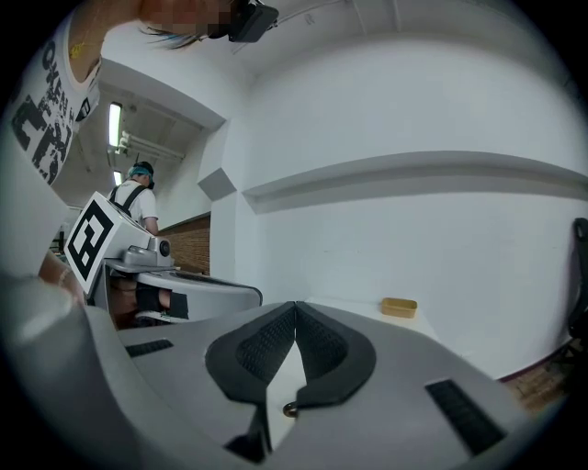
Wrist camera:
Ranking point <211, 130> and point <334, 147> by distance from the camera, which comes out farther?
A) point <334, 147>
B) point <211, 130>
B) point <211, 130>
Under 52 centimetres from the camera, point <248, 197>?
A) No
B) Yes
A) No
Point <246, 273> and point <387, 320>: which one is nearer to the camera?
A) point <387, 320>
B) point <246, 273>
A) point <387, 320>
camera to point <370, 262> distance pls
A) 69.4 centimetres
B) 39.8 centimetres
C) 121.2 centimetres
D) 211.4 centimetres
A) 69.4 centimetres
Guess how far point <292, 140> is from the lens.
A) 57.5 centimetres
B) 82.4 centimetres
B) 82.4 centimetres
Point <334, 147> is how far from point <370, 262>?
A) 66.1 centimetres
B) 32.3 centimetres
A) 66.1 centimetres
